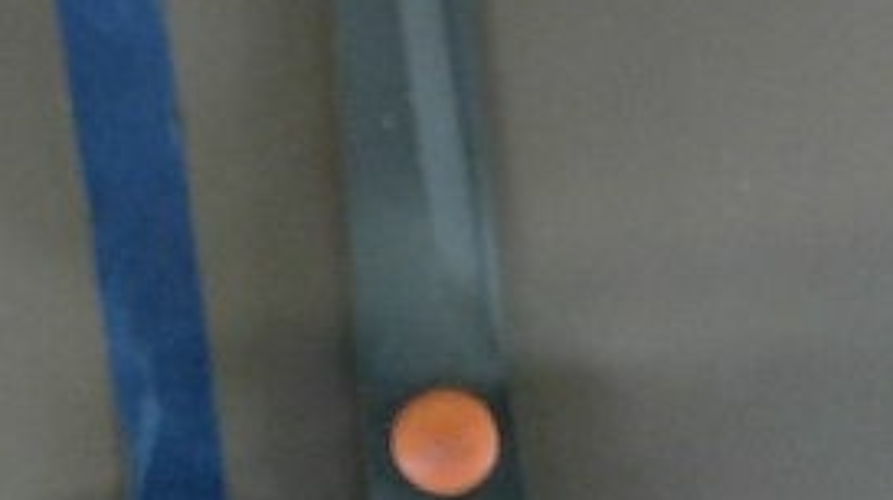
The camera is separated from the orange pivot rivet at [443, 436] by 14.4 centimeters.
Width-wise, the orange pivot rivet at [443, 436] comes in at 1.0 centimeters.
